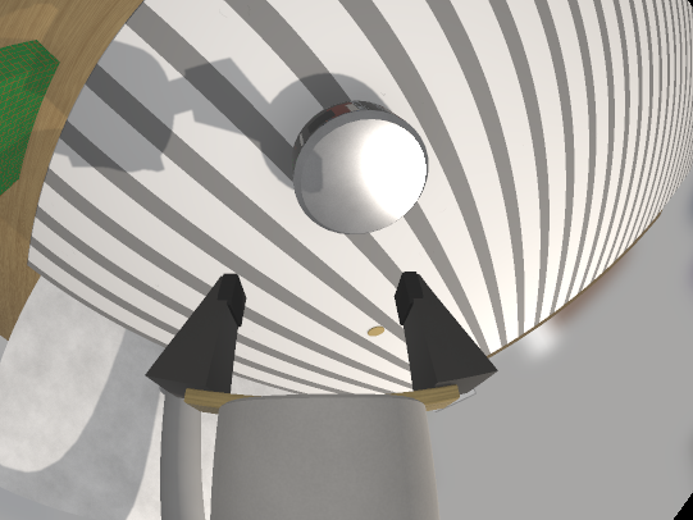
### How far away from the viewer does the can located at (x=358, y=168) sit?
14.7 cm.

### What's the z-distance of the coin located at (x=375, y=331) from the camera?
34.8 cm.

### If I'm looking through this camera, how far away is the surface at (x=199, y=131)?
14.0 cm.

### What is the distance between the camera and the surface at (x=429, y=242)?
25.5 cm.

### Give the depth of the surface at (x=186, y=12) relative to the camera.
8.6 cm.

### is the surface at (x=373, y=170) more distant from the lens than the surface at (x=433, y=185)
No.

### What's the length of the vector from the can located at (x=358, y=168) to the surface at (x=429, y=242)?
13.5 cm.

### Please determine how far apart the surface at (x=199, y=131) and the coin located at (x=375, y=331) are.
30.1 cm.

